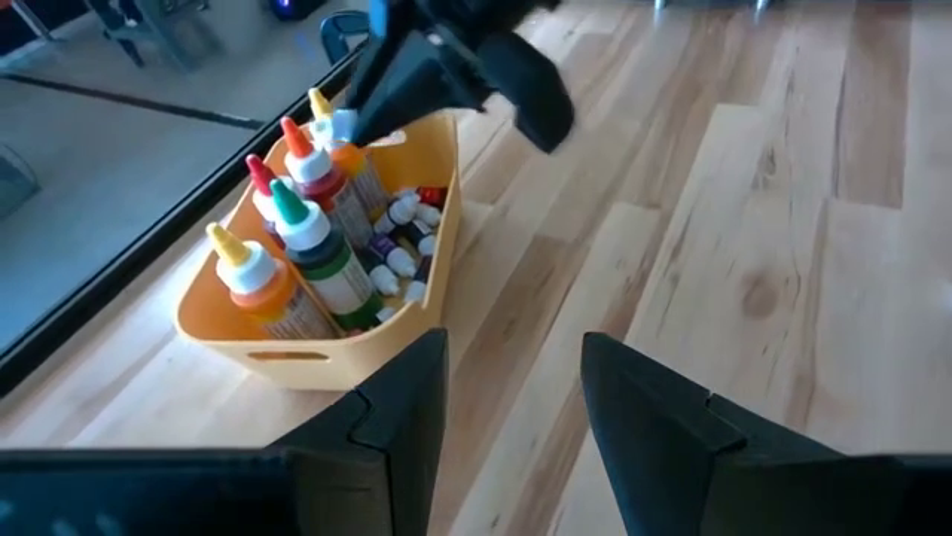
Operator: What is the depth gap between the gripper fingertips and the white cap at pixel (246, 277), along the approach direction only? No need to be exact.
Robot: 14 centimeters
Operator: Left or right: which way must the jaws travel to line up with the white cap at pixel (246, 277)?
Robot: Left
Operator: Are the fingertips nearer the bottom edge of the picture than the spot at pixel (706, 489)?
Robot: No
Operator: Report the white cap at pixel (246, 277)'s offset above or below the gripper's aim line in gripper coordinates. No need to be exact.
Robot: 3 centimeters down
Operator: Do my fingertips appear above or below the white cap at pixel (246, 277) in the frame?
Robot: Below
